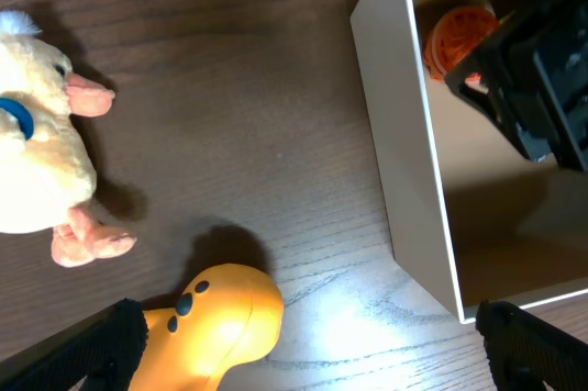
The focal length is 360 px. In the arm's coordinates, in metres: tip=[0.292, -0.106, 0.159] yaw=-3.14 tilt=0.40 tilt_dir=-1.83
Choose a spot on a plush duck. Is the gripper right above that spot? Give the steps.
Plush duck: pixel (25, 172)
Where the gripper would land: (283, 223)
Gap right in the image ≈ -0.141 m
Gap up in the image ≈ 0.037 m
Image right, in the arm's axes = (cos(yaw), sin(yaw)) = (cos(-3.14), sin(-3.14)) = (-1.000, -0.002)
Image up, in the arm's axes = (-sin(yaw), cos(yaw)) = (0.002, -1.000)
Move = gap right · image right + gap up · image up = -0.141 · (-1.000, -0.002) + 0.037 · (0.002, -1.000) = (0.141, -0.037) m
New position = tip + move = (0.292, -0.106) + (0.141, -0.037) = (0.433, -0.143) m
Length of the move = √(0.141² + (-0.037)²) = 0.146 m
Lined up (within 0.02 m)? 0.146 ≥ 0.02, so no
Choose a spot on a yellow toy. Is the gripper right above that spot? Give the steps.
Yellow toy: pixel (213, 334)
Where the gripper would land: (283, 223)
Gap right in the image ≈ -0.042 m
Gap up in the image ≈ -0.055 m
Image right, in the arm's axes = (cos(yaw), sin(yaw)) = (cos(-3.14), sin(-3.14)) = (-1.000, -0.002)
Image up, in the arm's axes = (-sin(yaw), cos(yaw)) = (0.002, -1.000)
Move = gap right · image right + gap up · image up = -0.042 · (-1.000, -0.002) + (-0.055) · (0.002, -1.000) = (0.042, 0.055) m
New position = tip + move = (0.292, -0.106) + (0.042, 0.055) = (0.334, -0.051) m
Length of the move = √(0.042² + 0.055²) = 0.069 m
Lined up (within 0.02 m)? 0.069 ≥ 0.02, so no
